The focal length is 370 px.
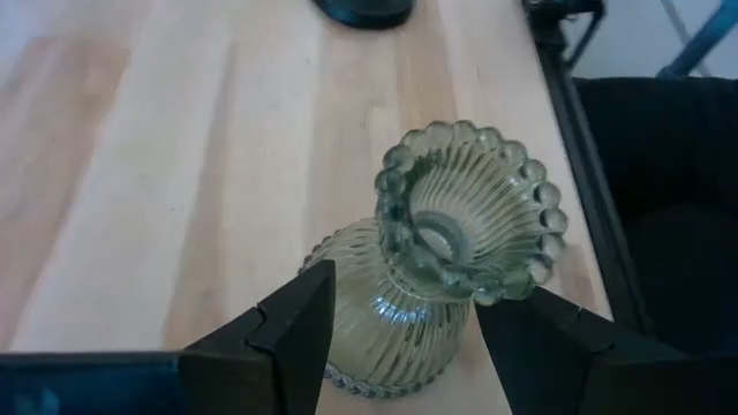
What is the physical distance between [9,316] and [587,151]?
28.0 cm

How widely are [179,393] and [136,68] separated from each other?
19.8cm

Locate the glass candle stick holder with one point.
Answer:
(438,289)

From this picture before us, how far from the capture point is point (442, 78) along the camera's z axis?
8.89 inches

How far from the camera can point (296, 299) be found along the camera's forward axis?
0.260ft

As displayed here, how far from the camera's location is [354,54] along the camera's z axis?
0.718 feet

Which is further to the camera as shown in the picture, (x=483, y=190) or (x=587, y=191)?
(x=587, y=191)

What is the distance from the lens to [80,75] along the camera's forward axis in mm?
175

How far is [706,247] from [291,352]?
0.576m

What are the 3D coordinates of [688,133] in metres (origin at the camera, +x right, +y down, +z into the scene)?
(0.429, -0.105, 0.500)

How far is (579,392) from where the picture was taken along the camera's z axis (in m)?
0.061

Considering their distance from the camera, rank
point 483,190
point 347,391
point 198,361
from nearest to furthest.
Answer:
1. point 198,361
2. point 483,190
3. point 347,391

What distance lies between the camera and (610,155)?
510 millimetres

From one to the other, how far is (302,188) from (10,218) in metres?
0.113

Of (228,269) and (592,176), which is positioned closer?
(228,269)

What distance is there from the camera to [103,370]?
0.116 ft

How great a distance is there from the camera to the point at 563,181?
21.0 cm

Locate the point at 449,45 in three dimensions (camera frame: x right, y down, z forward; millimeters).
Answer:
(50, -107, 240)
